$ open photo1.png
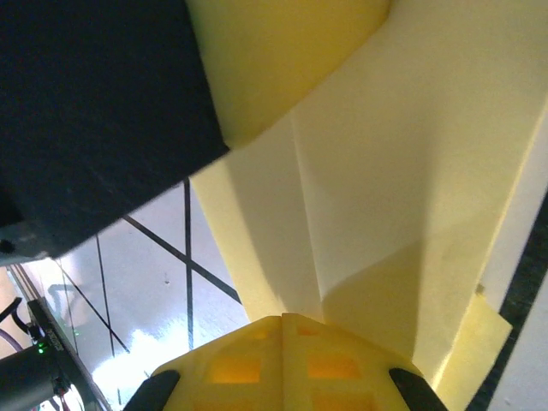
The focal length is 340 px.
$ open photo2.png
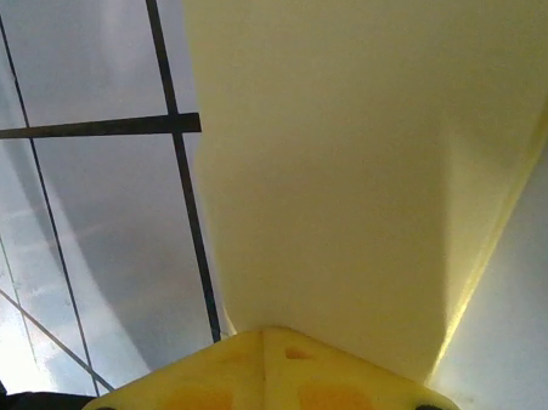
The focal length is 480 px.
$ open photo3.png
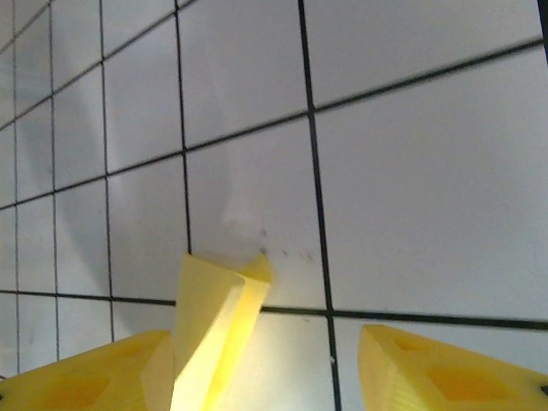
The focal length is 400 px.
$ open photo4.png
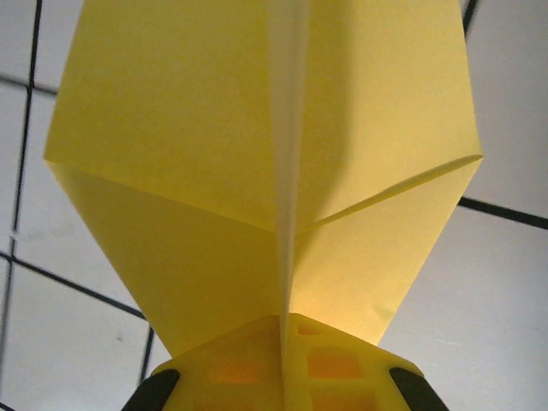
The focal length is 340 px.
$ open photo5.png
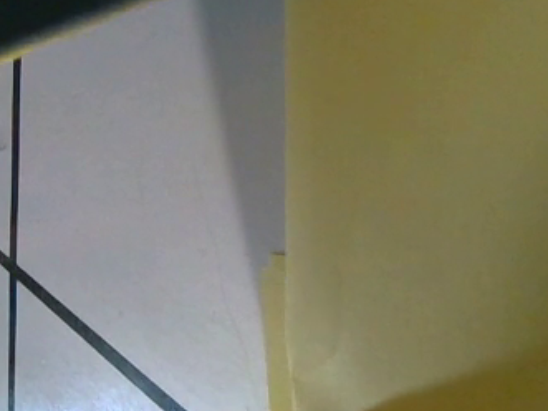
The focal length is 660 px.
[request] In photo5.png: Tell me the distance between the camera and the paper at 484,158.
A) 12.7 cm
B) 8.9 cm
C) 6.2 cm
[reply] C
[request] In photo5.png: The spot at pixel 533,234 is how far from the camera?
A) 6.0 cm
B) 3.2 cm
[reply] A
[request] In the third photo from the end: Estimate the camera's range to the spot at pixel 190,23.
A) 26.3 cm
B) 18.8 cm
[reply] A
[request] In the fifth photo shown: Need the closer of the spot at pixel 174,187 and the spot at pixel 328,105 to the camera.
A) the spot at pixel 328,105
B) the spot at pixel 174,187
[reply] A
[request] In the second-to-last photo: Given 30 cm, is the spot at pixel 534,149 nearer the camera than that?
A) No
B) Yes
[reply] B
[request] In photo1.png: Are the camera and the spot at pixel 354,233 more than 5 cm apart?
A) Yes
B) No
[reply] A
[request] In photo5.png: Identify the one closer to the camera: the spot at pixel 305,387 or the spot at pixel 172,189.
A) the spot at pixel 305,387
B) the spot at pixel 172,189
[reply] A
